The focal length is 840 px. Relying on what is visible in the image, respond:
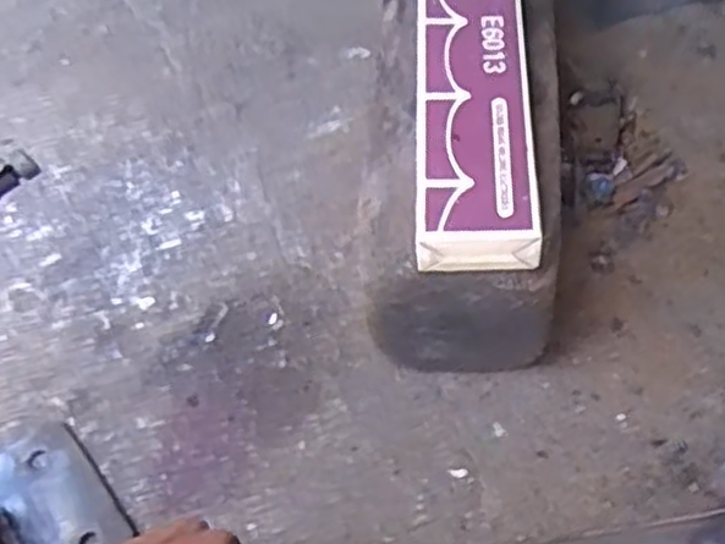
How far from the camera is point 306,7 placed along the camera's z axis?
941mm

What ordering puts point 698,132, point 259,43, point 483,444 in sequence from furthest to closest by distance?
point 259,43
point 698,132
point 483,444

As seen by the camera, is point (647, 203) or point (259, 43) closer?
point (647, 203)

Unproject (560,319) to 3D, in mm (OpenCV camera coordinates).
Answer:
(171, 41, 701)

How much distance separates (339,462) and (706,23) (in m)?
0.614

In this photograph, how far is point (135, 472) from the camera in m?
0.700

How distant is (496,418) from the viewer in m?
0.666

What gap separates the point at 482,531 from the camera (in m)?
0.620

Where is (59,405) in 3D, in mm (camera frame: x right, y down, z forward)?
(-235, 107, 732)

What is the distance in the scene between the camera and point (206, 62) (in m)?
0.906

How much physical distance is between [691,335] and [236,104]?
0.500m

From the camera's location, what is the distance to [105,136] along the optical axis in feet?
2.854

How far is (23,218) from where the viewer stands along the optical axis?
832mm

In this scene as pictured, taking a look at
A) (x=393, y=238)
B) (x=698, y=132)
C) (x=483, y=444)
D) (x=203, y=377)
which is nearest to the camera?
(x=393, y=238)

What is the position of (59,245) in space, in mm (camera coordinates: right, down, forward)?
(-263, -24, 821)

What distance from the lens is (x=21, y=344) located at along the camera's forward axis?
0.767 m

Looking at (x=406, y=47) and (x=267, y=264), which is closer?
(x=406, y=47)

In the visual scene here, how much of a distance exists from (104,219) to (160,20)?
25.3 cm

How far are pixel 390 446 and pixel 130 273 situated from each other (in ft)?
0.939

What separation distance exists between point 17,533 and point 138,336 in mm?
172

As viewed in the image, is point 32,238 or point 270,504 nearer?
point 270,504

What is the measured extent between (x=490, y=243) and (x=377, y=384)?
21.1cm

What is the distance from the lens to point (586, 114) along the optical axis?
81.5 cm
